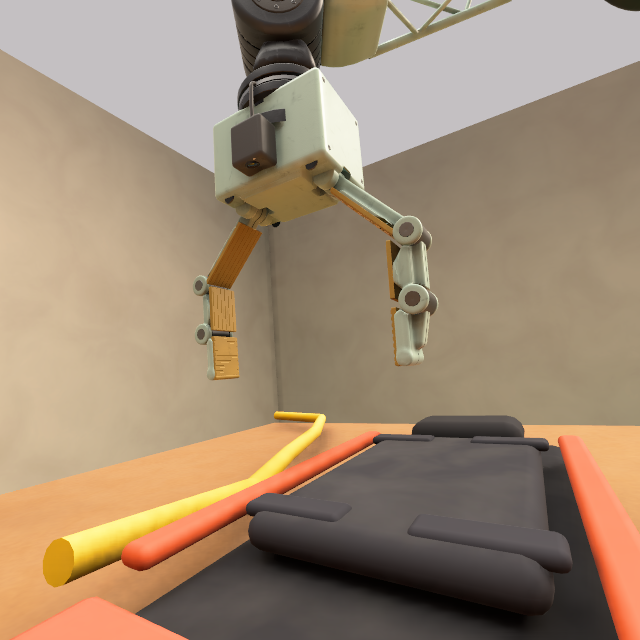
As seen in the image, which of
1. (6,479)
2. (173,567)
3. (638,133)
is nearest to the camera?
(173,567)

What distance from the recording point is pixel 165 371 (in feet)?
7.210

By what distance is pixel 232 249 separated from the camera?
1.141ft

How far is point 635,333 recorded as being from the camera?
6.334 ft

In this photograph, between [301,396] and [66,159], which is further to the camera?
[301,396]

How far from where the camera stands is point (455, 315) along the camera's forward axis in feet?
7.927

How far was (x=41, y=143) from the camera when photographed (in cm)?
177.3

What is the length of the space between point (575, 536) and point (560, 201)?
2.578 metres

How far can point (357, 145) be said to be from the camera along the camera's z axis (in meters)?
0.330

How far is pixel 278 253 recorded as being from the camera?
3.255 m

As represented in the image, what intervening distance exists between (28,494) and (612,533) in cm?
47.8

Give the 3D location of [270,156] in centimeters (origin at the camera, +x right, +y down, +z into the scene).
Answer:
(-3.9, -12.9, 27.9)

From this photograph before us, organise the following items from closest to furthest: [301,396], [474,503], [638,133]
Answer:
[474,503]
[638,133]
[301,396]

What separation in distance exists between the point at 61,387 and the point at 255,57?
6.226 feet

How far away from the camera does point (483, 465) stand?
0.182 metres

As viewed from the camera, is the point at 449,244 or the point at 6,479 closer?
the point at 6,479

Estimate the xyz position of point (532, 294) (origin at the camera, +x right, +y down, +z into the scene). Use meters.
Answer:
(1.325, -0.159, 2.195)

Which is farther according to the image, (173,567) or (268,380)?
(268,380)

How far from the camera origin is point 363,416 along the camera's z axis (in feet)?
8.833

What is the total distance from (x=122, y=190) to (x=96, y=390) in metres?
1.180

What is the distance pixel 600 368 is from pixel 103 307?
2.794 meters

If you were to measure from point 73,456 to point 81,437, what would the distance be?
0.292 ft

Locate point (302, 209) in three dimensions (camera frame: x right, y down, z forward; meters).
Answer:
(-0.017, -0.108, 0.343)
